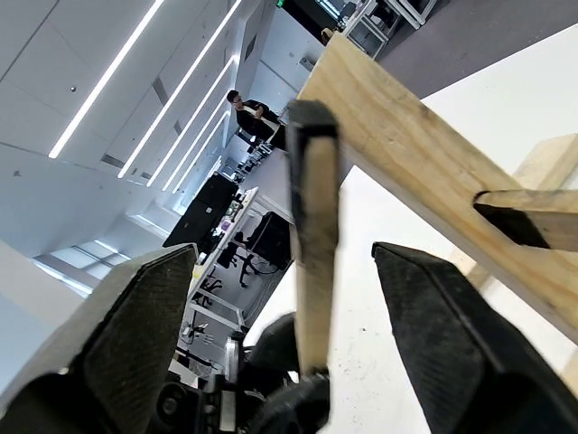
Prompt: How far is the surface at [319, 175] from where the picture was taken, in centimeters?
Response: I'd estimate 8.0 centimeters.

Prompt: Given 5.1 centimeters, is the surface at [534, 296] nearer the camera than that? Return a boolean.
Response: False

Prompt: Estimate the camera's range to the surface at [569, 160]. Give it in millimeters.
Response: Roughly 235 millimeters.

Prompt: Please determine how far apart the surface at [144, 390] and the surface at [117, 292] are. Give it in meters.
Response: roughly 0.025 meters

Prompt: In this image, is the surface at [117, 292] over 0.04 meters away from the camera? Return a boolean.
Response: True

